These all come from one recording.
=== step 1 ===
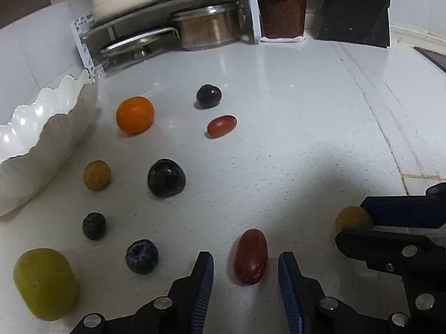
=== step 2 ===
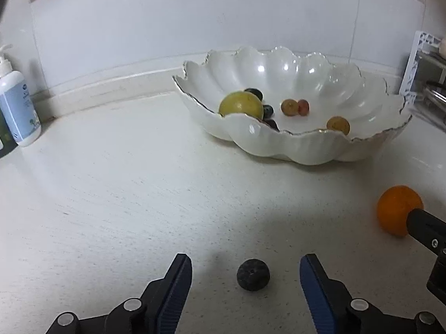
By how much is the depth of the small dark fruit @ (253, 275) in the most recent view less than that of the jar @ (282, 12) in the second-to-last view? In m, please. 0.226 m
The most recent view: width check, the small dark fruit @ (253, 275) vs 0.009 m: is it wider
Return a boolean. true
